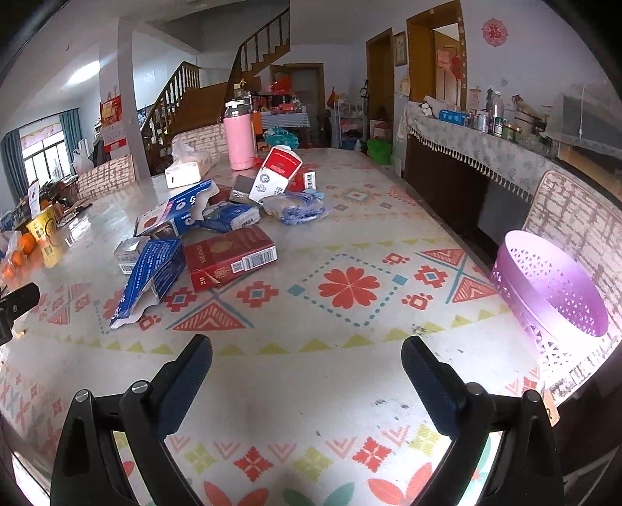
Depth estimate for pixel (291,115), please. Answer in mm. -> The range from the camera to pixel (291,115) is 2539 millimeters.
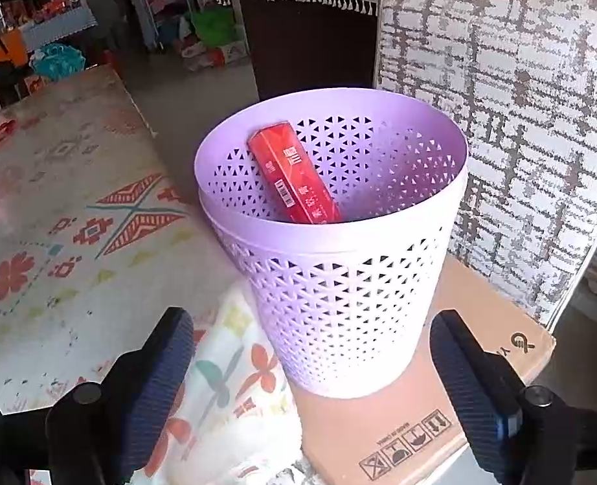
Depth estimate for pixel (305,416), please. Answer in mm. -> The range from the camera to pixel (305,416) is 390 millimeters.
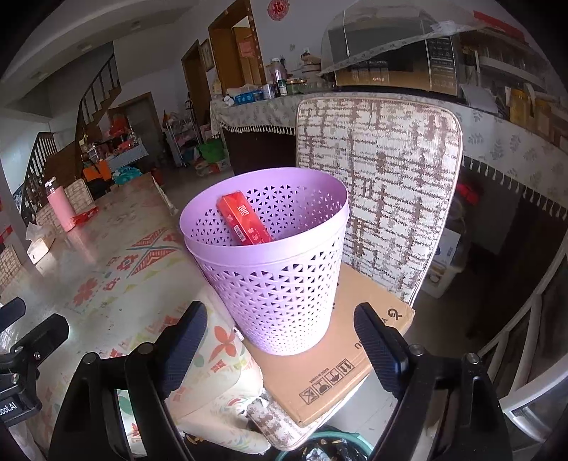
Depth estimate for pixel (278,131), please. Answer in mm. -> The range from the camera to pixel (278,131) is 1057 millimeters.
